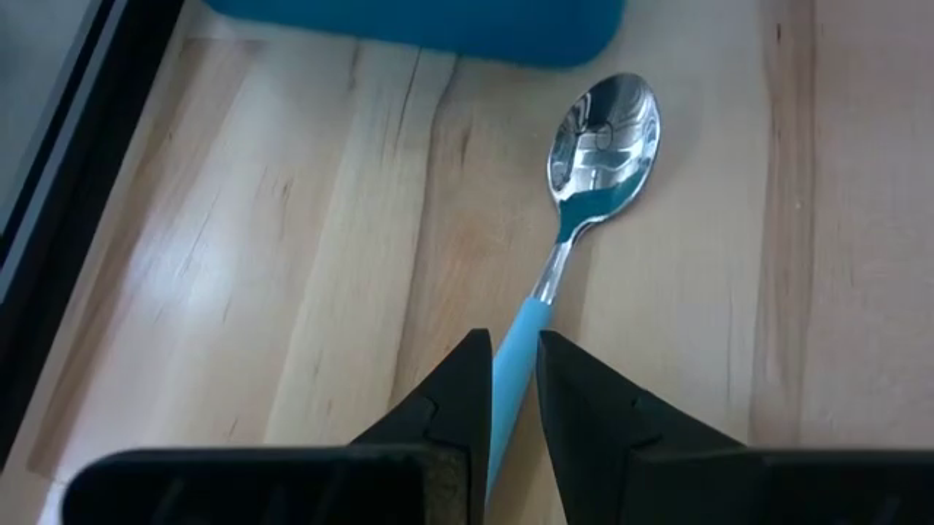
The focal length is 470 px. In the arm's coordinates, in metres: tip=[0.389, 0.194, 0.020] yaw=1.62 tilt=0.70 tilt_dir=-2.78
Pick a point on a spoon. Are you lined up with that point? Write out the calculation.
Spoon: at (604, 148)
Where the gripper would land if lowered straight down: (525, 357)
Gap right in the picture ≈ 0.025 m
Gap up in the picture ≈ 0.057 m
Picture right, in the arm's axes = (cos(yaw), sin(yaw)) = (cos(1.62), sin(1.62)) = (-0.049, 0.999)
Picture up, in the arm's axes = (-sin(yaw), cos(yaw)) = (-0.999, -0.049)
Move = gap right · picture right + gap up · picture up = 0.025 · (-0.049, 0.999) + 0.057 · (-0.999, -0.049) = (-0.058, 0.022) m
Target = tip + move = (0.389, 0.194) + (-0.058, 0.022) = (0.331, 0.216) m
Length of the move = √((-0.058)² + 0.022²) = 0.062 m
Lined up (within 0.02 m)? 0.062 ≥ 0.02, so no
